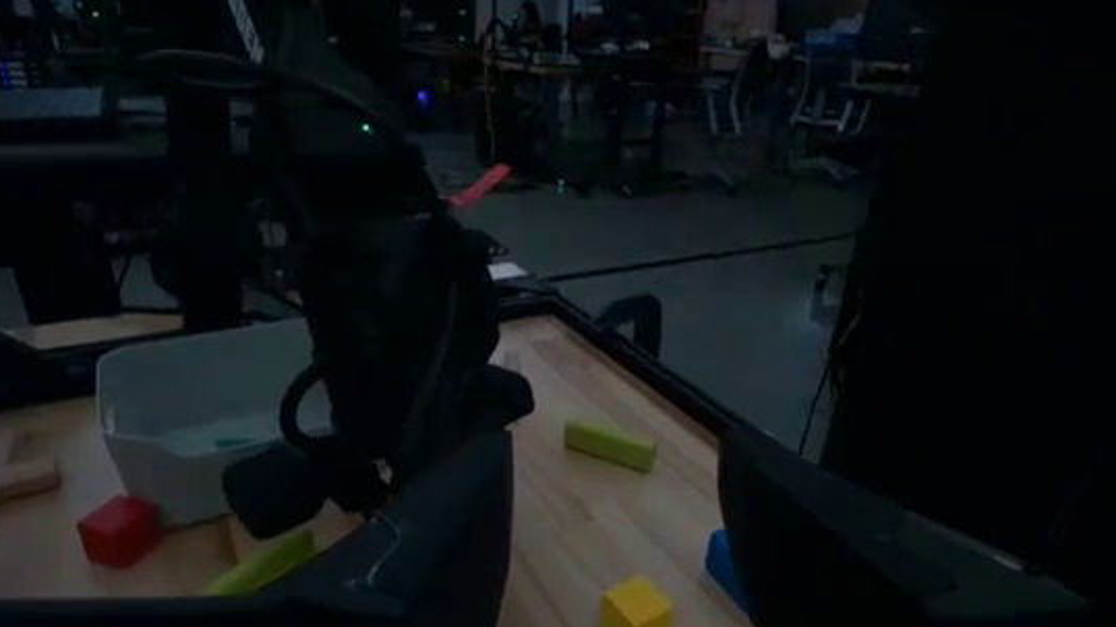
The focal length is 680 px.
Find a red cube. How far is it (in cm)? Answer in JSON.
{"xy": [121, 528], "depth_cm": 41.0}
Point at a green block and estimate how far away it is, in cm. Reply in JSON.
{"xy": [607, 443], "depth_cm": 54.2}
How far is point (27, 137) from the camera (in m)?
0.84
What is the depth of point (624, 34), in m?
4.61
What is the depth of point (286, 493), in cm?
36.4
